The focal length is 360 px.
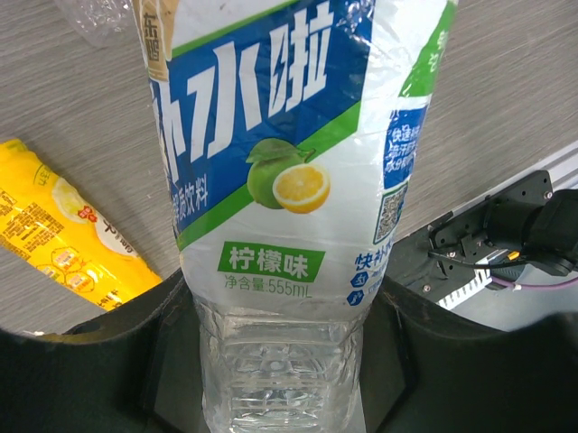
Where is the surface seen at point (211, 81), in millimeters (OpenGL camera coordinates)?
(-14, 25, -64)

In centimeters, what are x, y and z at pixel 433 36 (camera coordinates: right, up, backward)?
(2.5, 3.1, -6.0)

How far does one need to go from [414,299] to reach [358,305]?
1.7 centimetres

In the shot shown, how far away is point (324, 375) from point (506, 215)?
16.52 inches

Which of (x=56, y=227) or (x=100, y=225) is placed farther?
(x=100, y=225)

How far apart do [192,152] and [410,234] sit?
0.41 meters

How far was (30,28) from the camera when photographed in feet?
0.97

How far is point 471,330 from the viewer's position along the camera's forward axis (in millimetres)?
70

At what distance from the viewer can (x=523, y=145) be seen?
473 millimetres

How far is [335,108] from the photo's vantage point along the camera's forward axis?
0.205 feet

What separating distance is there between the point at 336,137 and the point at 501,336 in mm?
41

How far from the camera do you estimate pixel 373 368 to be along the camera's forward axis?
4.02 inches

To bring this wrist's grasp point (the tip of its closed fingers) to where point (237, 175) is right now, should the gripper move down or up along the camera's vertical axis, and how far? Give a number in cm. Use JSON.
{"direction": "up", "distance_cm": 2.7}

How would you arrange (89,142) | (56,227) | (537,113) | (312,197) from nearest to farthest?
(312,197) → (56,227) → (89,142) → (537,113)

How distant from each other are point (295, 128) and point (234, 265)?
0.04 meters

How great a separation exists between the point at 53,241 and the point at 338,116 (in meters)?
0.28

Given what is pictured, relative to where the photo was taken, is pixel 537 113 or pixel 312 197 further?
pixel 537 113

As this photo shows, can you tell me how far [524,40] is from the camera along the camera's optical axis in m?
0.45

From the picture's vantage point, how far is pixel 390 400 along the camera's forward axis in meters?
0.09

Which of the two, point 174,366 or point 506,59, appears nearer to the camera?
point 174,366

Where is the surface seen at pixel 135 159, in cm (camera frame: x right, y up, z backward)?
(-14.6, 5.6, -33.5)

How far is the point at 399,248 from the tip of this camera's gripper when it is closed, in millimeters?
323

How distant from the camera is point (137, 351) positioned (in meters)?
0.07

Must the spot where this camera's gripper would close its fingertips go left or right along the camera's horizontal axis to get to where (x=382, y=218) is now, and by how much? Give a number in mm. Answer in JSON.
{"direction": "right", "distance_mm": 23}

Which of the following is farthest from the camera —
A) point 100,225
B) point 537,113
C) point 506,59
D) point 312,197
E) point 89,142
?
point 537,113

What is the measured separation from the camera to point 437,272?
459mm

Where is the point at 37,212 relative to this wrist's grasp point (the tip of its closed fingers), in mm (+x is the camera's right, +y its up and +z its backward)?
(-186, 23, -114)
